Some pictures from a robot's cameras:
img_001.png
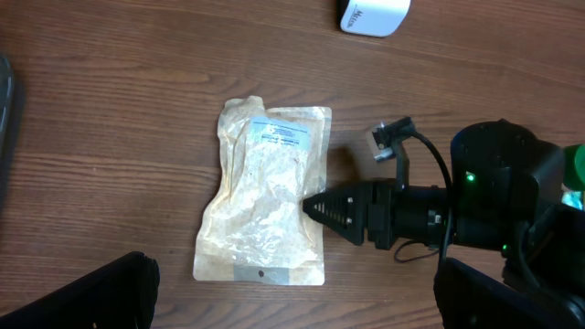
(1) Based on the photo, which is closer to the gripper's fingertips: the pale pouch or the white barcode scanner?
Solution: pale pouch
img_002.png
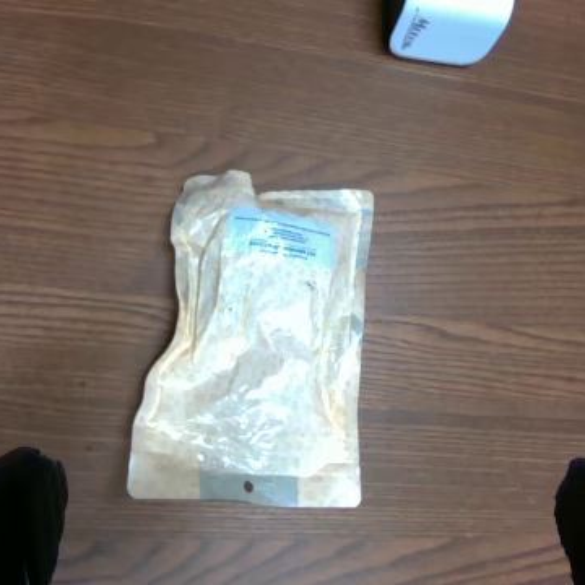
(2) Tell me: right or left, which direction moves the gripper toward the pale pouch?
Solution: left
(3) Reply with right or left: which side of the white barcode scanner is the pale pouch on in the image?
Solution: left
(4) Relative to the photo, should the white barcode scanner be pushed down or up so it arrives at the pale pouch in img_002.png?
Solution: down
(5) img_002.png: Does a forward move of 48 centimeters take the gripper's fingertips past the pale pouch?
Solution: Yes
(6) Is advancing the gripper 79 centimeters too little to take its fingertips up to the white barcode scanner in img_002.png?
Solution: No
